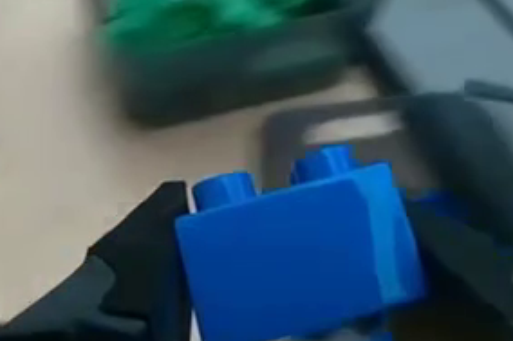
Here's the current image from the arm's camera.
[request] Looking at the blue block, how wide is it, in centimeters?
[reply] The span of the blue block from edge to edge is 2.0 centimeters.
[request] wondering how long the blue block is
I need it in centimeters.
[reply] The overall length of the blue block works out to 3.1 centimeters.
